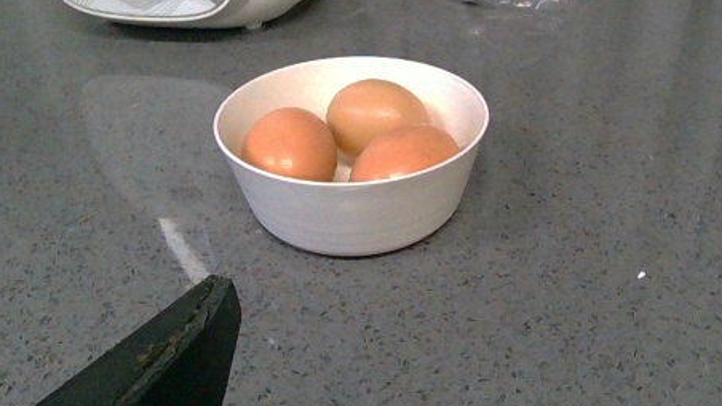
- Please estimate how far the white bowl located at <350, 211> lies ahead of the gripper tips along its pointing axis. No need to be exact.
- 12 centimeters
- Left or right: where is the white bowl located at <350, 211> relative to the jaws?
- Left
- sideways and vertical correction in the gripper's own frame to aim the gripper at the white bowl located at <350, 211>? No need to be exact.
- Left by 4 centimeters and down by 7 centimeters
